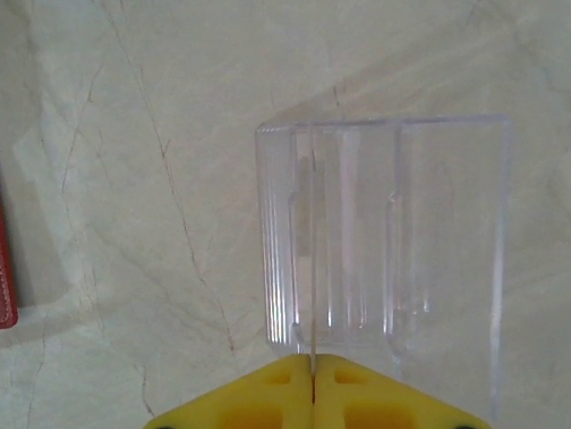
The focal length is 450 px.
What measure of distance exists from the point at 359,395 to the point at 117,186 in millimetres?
164

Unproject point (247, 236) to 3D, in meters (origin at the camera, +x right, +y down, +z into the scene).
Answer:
(-0.017, 0.010, 0.204)

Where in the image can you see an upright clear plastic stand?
(385, 234)

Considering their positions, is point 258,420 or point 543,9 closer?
point 258,420

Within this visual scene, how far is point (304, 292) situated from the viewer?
0.21 m

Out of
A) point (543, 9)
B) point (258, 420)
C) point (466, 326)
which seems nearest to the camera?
point (258, 420)

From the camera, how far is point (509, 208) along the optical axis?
0.639ft

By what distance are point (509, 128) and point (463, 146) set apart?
2.1 cm

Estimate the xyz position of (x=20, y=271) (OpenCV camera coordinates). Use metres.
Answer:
(-0.124, 0.027, 0.214)

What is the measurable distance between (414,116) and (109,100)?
0.13 m

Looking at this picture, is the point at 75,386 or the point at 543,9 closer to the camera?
the point at 543,9

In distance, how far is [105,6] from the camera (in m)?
0.19

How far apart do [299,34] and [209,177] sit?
73mm

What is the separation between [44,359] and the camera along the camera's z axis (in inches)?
8.72

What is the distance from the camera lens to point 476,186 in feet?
0.64

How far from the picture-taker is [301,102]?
0.630 ft

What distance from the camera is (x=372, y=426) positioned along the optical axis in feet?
0.23

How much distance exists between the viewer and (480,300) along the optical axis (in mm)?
203
